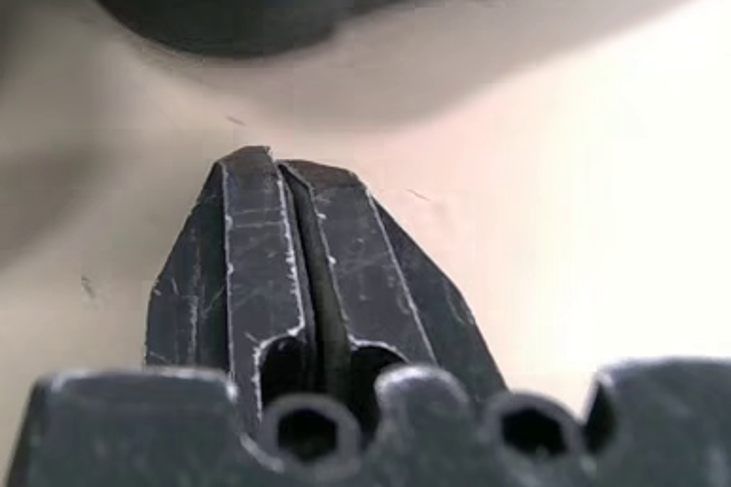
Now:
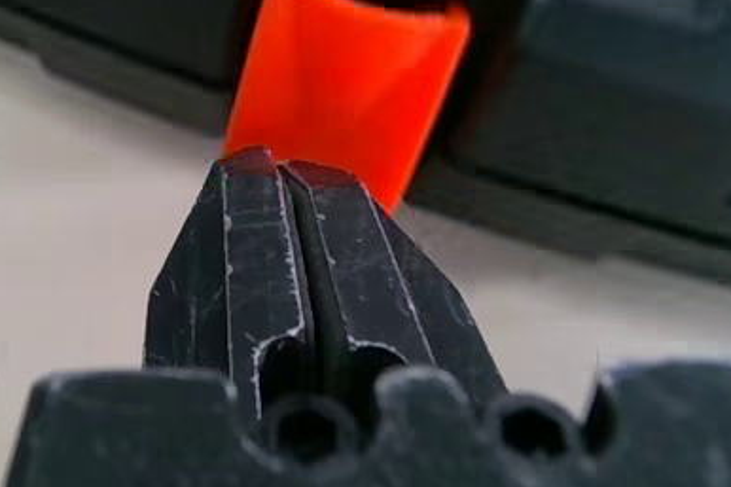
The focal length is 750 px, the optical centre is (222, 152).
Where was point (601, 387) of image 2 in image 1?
on the gripper
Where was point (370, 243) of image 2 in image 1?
on the gripper
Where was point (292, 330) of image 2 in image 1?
on the gripper
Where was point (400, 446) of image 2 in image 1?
on the gripper
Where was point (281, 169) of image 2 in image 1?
on the gripper
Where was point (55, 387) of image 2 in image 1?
on the gripper
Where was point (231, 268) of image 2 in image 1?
on the gripper
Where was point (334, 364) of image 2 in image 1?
on the gripper
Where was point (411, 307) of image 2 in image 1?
on the gripper
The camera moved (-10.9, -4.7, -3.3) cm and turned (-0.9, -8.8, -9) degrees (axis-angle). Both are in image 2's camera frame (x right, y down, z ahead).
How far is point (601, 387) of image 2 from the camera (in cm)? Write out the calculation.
In image 1: it moves with the camera, so can't triangulate
Depth by eye: about 5.0 cm
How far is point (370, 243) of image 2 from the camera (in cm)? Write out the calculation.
In image 1: it moves with the camera, so can't triangulate
Depth by eye: about 7.4 cm
